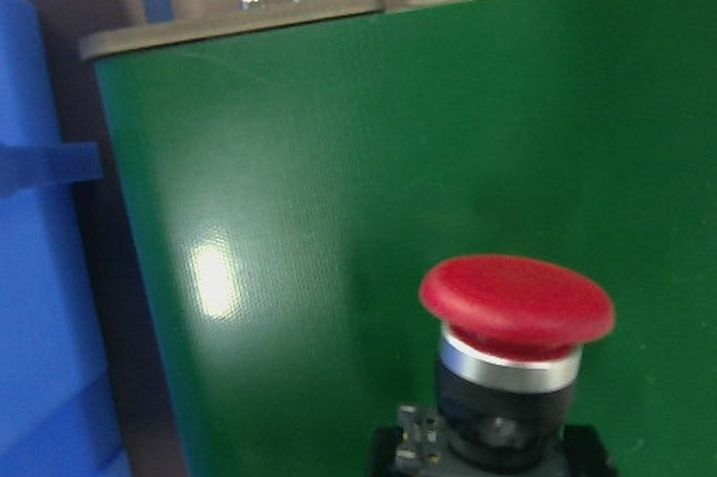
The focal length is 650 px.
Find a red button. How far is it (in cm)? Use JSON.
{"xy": [514, 307], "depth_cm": 13.5}
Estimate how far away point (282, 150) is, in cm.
17.1
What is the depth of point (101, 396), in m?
0.24
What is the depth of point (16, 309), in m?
0.19
